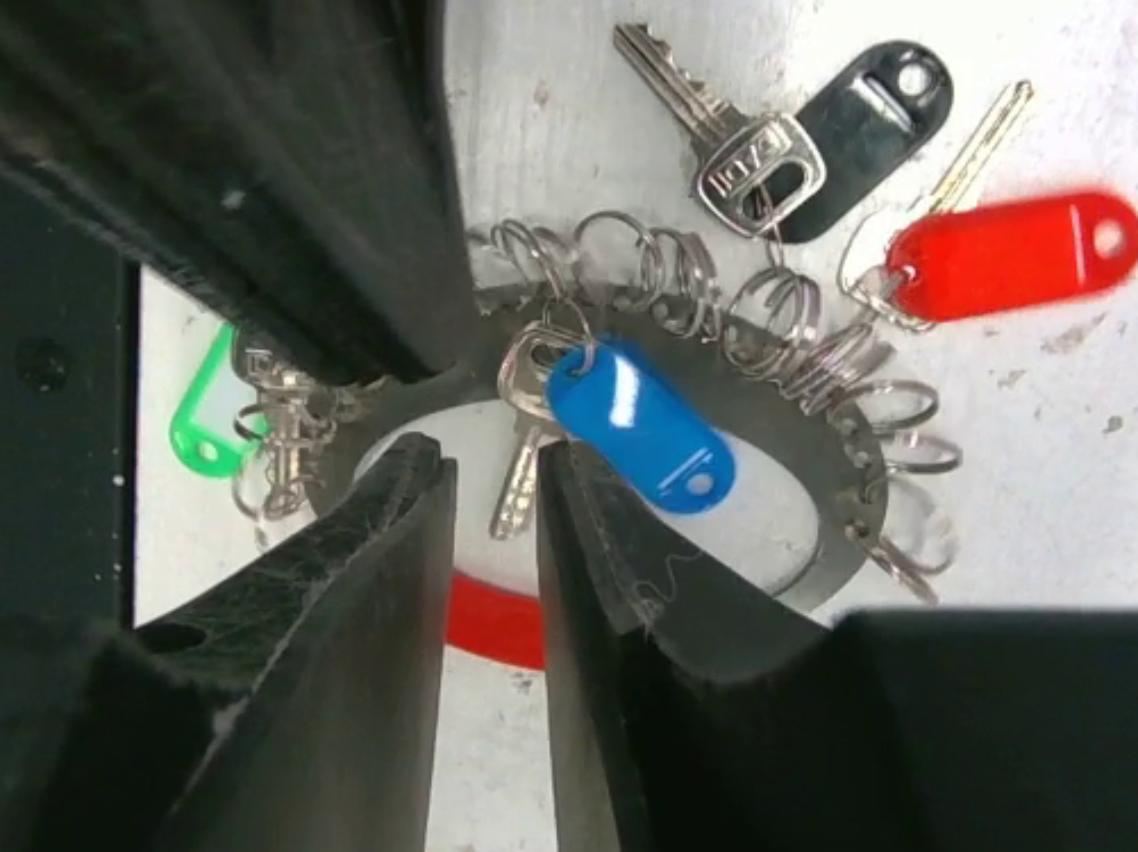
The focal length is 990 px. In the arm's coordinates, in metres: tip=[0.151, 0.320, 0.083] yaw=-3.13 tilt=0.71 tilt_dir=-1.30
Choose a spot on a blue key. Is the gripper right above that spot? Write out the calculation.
Blue key: at (621, 410)
Where the gripper would land: (567, 360)
Error right in the image ≈ 0.012 m
Error up in the image ≈ -0.010 m
Image right, in the arm's axes = (cos(yaw), sin(yaw)) = (cos(-3.13), sin(-3.13)) = (-1.000, -0.012)
Image up, in the arm's axes = (-sin(yaw), cos(yaw)) = (0.012, -1.000)
Move = error right × image right + error up × image up = 0.012 × (-1.000, -0.012) + (-0.010) × (0.012, -1.000) = (-0.012, 0.010) m
Goal = tip + move = (0.151, 0.320) + (-0.012, 0.010) = (0.139, 0.330) m
Length of the move = √((-0.012)² + 0.010²) = 0.016 m
Lined up (within 0.02 m)? 0.016 < 0.02, so yes
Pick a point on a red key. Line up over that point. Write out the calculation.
Red key: at (1030, 251)
Where the gripper would land: (567, 360)
Error right in the image ≈ 0.093 m
Error up in the image ≈ 0.027 m
Image right, in the arm's axes = (cos(yaw), sin(yaw)) = (cos(-3.13), sin(-3.13)) = (-1.000, -0.012)
Image up, in the arm's axes = (-sin(yaw), cos(yaw)) = (0.012, -1.000)
Move = error right × image right + error up × image up = 0.093 × (-1.000, -0.012) + 0.027 × (0.012, -1.000) = (-0.093, -0.028) m
Goal = tip + move = (0.151, 0.320) + (-0.093, -0.028) = (0.058, 0.292) m
Length of the move = √((-0.093)² + (-0.028)²) = 0.097 m
Lined up to begin with (within 0.02 m)? 0.097 ≥ 0.02, so no
